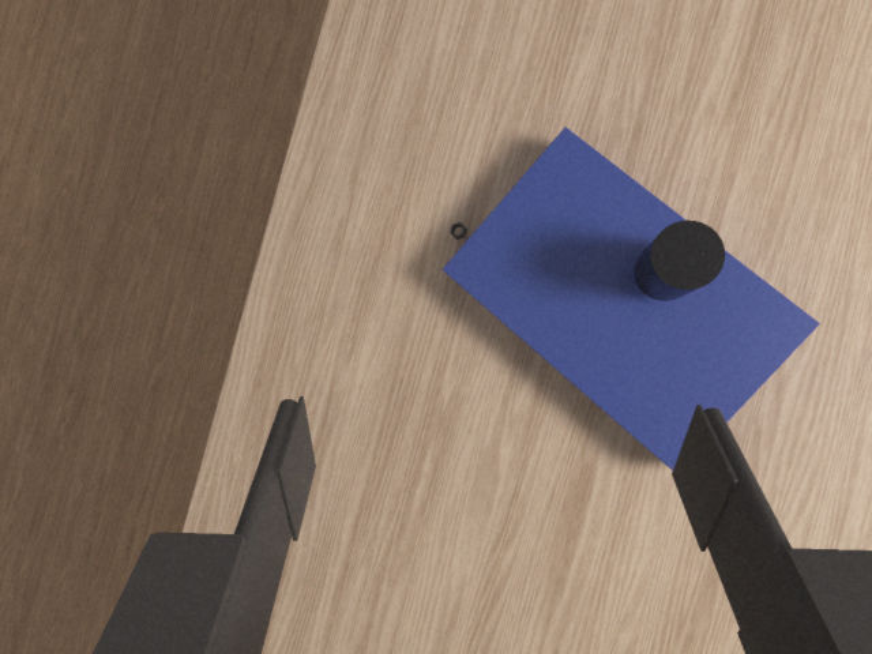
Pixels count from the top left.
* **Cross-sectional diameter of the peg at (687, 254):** 3.3 cm
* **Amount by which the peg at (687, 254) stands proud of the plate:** 5.5 cm
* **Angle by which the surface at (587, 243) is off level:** 0 deg
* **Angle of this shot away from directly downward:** 11 deg
